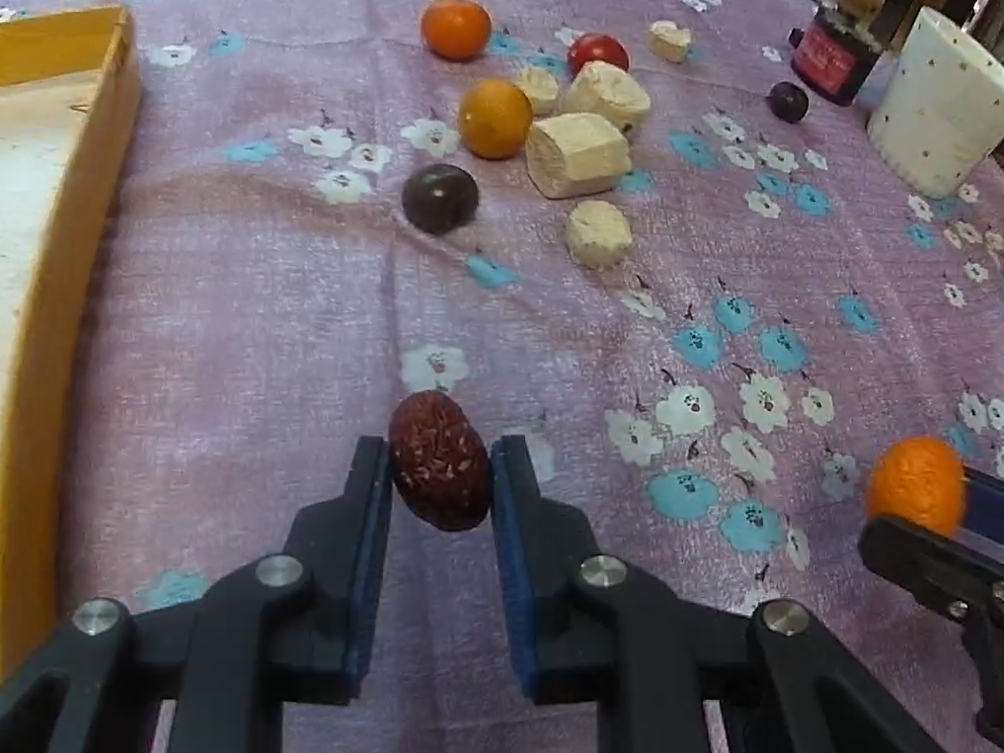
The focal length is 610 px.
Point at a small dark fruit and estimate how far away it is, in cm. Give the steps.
Location: (437, 194)
Edge pixels: (402, 199), (478, 199)
Size in pixels = 478 − 402 = 76 px
Real size ≈ 2.7 cm
Depth = focal length × real size / size in pixels = 610 × 2.7 / 76 = 21.7 cm
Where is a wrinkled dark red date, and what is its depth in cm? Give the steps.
Location: (437, 453)
Edge pixels: (430, 390), (449, 531)
Size in pixels = √((449 − 430)² + (531 − 390)²) = 142 px
Real size ≈ 2.9 cm
Depth = focal length × real size / size in pixels = 610 × 2.9 / 142 = 12.5 cm
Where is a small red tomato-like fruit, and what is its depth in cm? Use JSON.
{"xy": [596, 46], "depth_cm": 28.0}
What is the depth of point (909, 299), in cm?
24.7
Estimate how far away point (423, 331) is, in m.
0.20
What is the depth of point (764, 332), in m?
0.22
